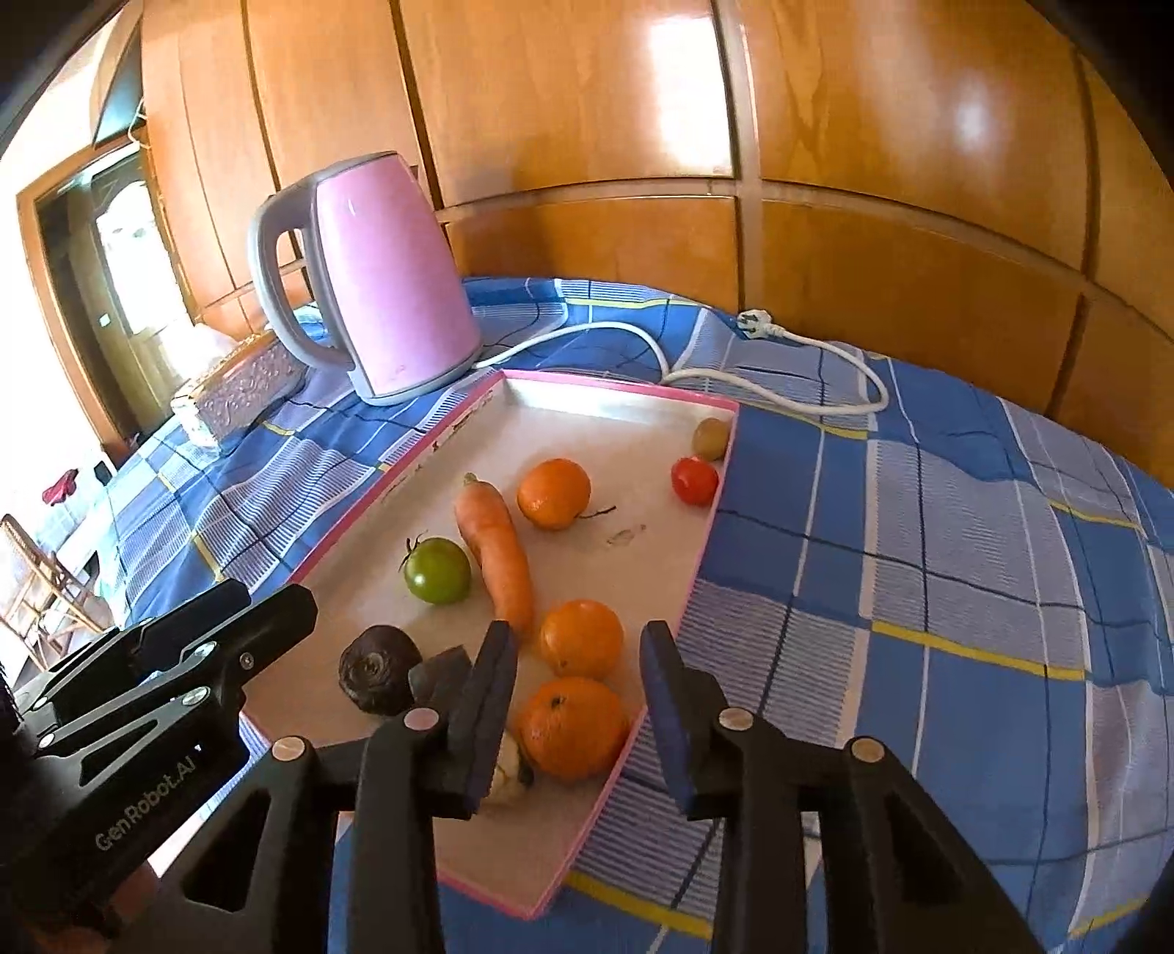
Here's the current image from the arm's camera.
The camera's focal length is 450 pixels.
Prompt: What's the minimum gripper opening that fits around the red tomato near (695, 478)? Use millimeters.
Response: My estimate is 27 millimeters.

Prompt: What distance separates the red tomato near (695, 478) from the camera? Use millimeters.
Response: The depth is 243 millimeters.

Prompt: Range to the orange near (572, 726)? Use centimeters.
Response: The depth is 13.9 centimeters.

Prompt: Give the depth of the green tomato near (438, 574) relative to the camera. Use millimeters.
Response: Approximately 207 millimeters.

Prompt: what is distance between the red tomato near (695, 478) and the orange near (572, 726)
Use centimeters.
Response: The distance is about 15.3 centimeters.

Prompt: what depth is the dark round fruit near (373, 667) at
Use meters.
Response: About 0.173 meters.

